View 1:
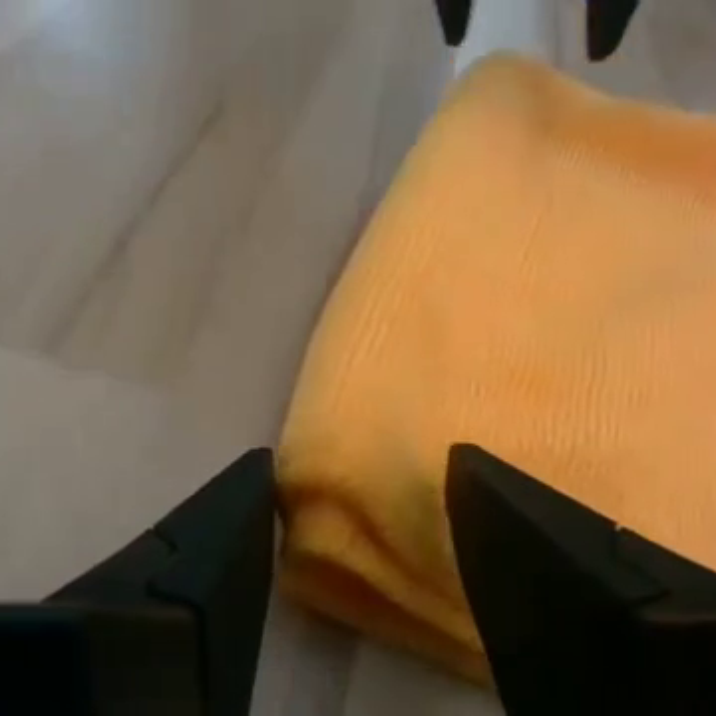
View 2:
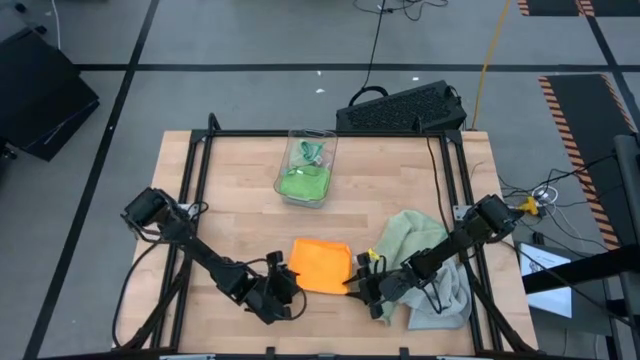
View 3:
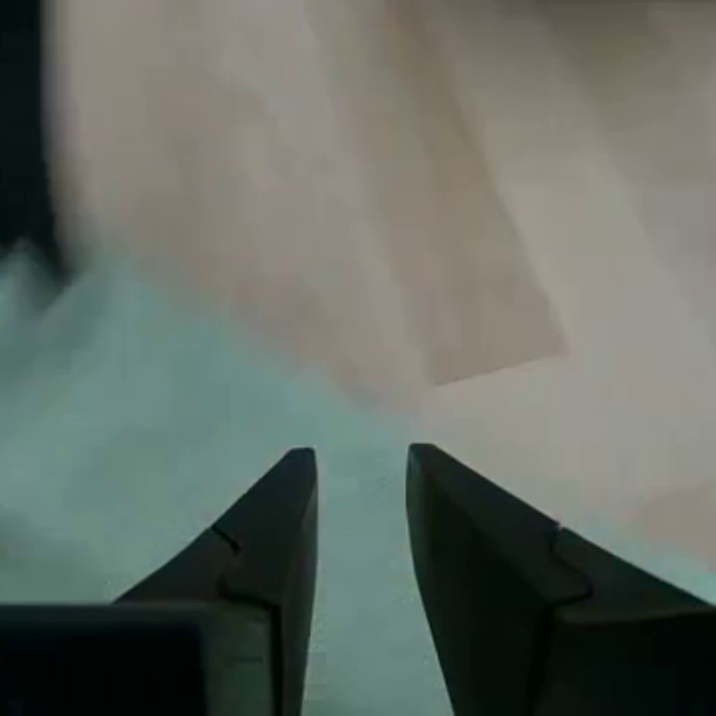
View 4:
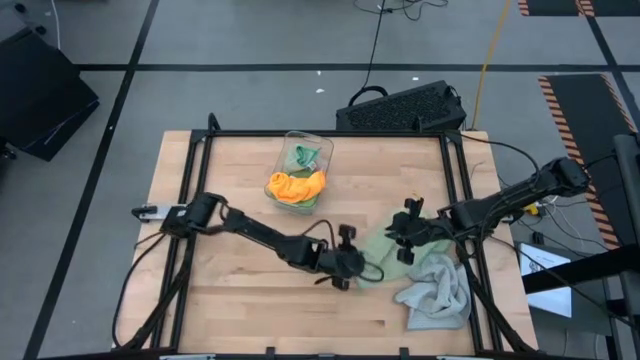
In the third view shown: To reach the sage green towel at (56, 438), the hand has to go left.
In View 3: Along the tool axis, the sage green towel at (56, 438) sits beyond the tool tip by 8.6 cm.
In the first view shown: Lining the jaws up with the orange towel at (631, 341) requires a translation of 7.0 cm right and 0.6 cm up.
